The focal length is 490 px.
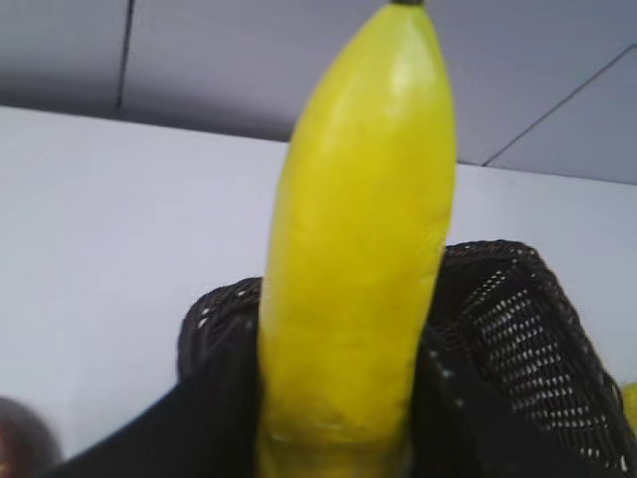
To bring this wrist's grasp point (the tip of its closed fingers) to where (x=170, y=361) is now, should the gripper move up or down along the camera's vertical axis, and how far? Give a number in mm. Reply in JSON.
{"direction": "down", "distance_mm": 63}

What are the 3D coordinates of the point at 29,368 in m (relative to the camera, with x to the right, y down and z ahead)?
(-0.183, 0.090, 0.309)

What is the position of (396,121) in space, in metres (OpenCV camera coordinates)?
(0.011, -0.015, 0.073)

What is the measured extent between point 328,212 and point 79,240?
0.333 meters

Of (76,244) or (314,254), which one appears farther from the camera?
(76,244)

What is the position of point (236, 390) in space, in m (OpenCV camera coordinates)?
(-0.015, 0.030, 0.089)

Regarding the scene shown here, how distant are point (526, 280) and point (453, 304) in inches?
2.66

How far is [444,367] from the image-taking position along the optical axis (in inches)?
3.64

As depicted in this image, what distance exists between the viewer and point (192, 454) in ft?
0.215

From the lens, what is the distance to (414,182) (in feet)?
0.251

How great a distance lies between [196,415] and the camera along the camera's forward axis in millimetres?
76

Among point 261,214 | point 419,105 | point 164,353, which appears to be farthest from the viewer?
point 261,214

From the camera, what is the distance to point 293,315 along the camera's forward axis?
83 millimetres

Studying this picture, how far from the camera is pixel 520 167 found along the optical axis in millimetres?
609

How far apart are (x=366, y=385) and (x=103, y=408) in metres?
0.285

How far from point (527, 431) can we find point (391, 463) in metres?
0.033

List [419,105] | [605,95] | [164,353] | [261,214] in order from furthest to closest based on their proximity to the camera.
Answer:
[605,95]
[261,214]
[164,353]
[419,105]

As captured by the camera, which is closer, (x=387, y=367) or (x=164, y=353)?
(x=387, y=367)

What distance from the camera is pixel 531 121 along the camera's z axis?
0.528 metres

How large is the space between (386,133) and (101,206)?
35.3 centimetres

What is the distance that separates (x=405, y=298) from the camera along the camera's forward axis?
0.084m

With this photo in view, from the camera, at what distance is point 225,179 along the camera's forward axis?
433 mm

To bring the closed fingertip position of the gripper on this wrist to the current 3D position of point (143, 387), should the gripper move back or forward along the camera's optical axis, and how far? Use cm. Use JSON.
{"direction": "forward", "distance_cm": 20.8}

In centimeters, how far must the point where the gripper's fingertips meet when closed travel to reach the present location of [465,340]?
36.1

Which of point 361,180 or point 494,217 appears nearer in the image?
point 361,180

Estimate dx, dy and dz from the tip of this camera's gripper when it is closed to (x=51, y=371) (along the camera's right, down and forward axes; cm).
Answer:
(-17.4, 6.1, 19.3)

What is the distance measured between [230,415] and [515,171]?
58.1cm
